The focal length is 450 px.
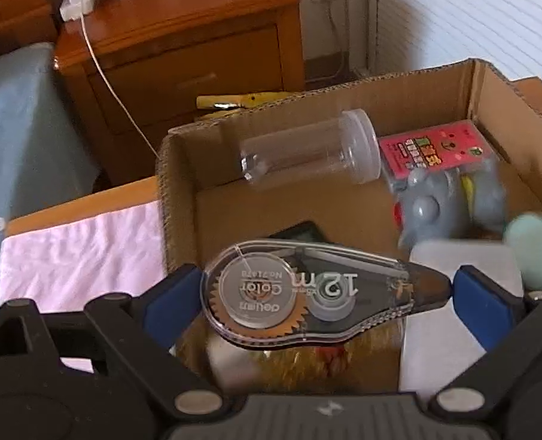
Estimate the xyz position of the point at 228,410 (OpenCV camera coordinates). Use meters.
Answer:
(-0.007, 0.030, 0.066)

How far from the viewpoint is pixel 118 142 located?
0.88 metres

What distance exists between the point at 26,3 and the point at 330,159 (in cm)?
83.7

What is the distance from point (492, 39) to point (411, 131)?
22.50 inches

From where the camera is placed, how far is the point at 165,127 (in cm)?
88.2

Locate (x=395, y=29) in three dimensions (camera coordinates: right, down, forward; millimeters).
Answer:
(335, -520, 1109)

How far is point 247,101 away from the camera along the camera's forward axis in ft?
2.78

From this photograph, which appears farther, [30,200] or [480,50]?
[480,50]

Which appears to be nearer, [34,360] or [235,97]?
[34,360]

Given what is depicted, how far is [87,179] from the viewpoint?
2.727ft

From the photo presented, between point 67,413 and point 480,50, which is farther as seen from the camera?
point 480,50

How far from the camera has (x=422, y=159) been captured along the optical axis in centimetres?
31.3

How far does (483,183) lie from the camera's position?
250 millimetres

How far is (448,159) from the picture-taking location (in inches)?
12.16

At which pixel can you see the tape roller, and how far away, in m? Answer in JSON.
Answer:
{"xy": [311, 293], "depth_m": 0.141}

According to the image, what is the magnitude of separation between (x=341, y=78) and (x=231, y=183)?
1139 mm

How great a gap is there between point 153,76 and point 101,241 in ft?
1.78

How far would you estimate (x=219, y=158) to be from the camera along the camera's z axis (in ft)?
1.06
